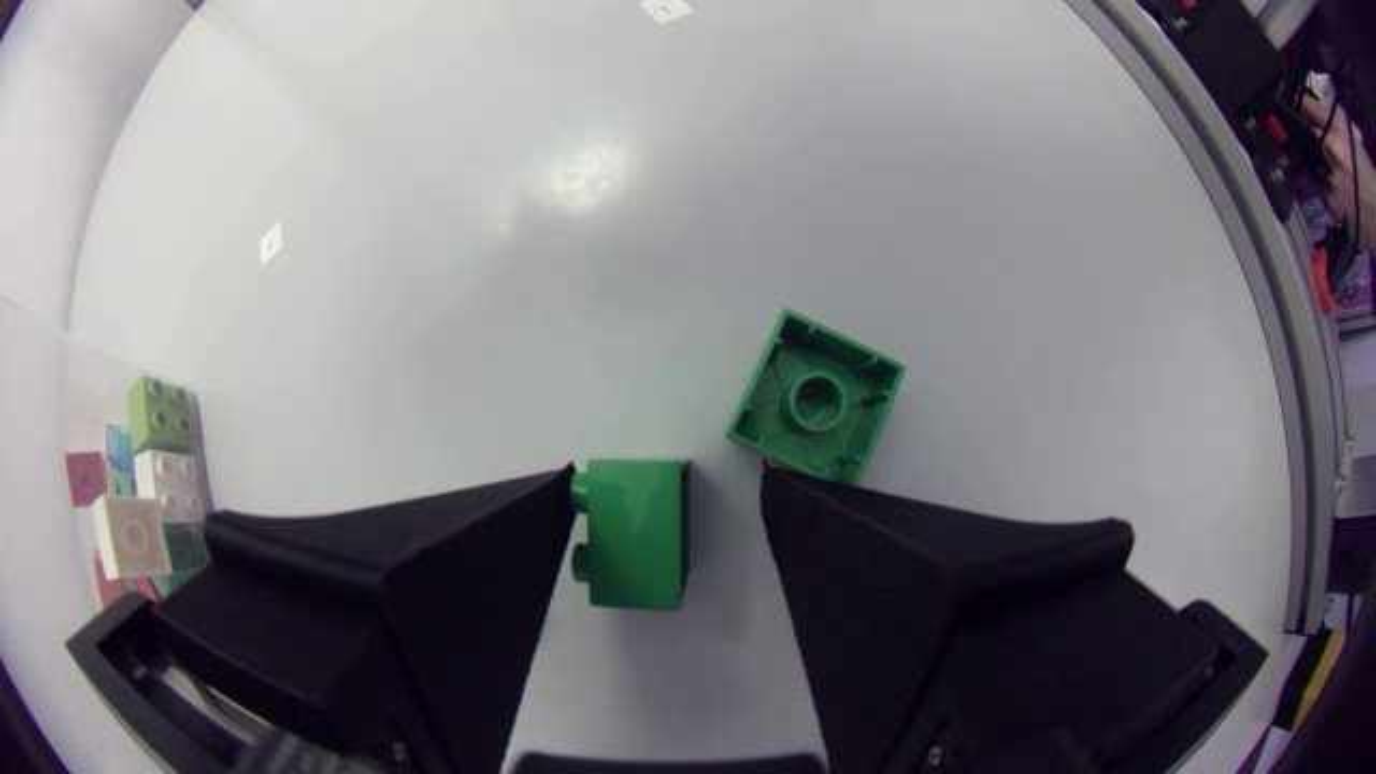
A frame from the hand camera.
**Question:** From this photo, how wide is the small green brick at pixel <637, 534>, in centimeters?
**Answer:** 2.2 centimeters

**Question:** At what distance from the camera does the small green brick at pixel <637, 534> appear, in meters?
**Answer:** 0.096 meters

